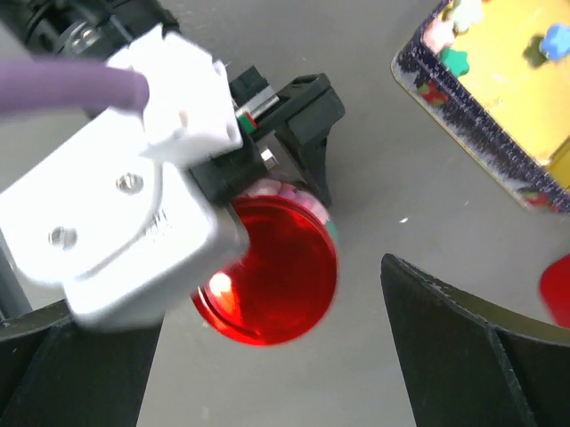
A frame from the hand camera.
Prompt: Give the horizontal offset in the image from the fingertips to the red lid at (268, 298).
Response: 3 mm to the left

Prompt: How far is the red lid at (268, 298) from me, looking through this camera?
Response: Approximately 148 mm

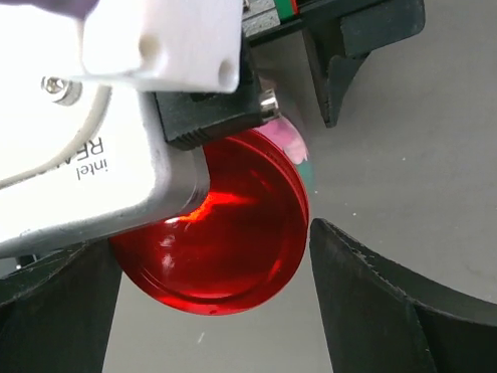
Prompt: How far is the red lid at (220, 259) from me, looking through this camera?
Response: Approximately 129 mm

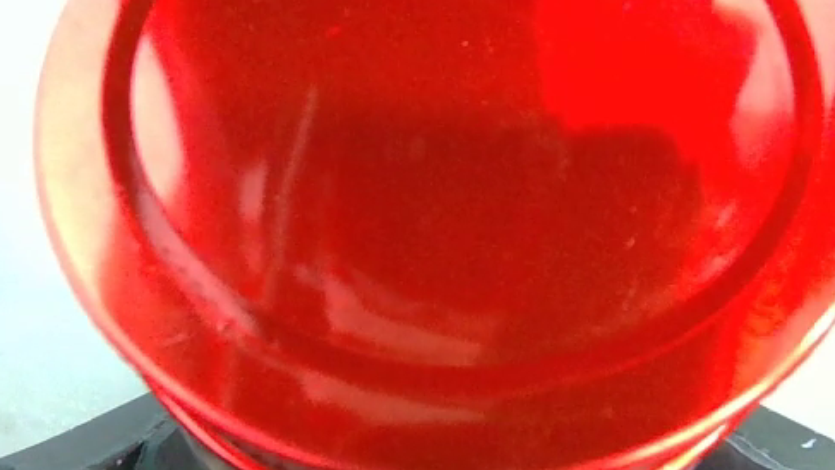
Prompt: How far is the red jar lid from me, looking through this camera?
Response: Approximately 51 mm

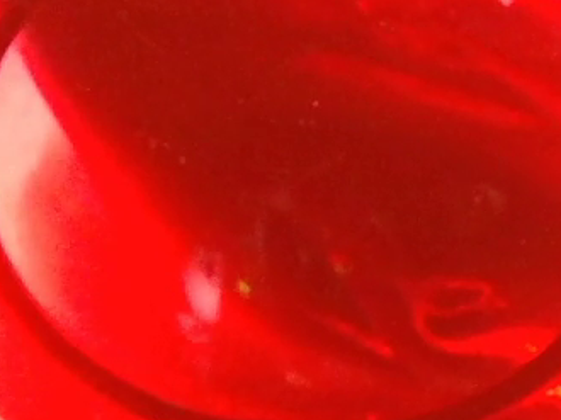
Prompt: How far is the red lid at (311, 194) from me, looking through this camera?
Response: Approximately 52 mm

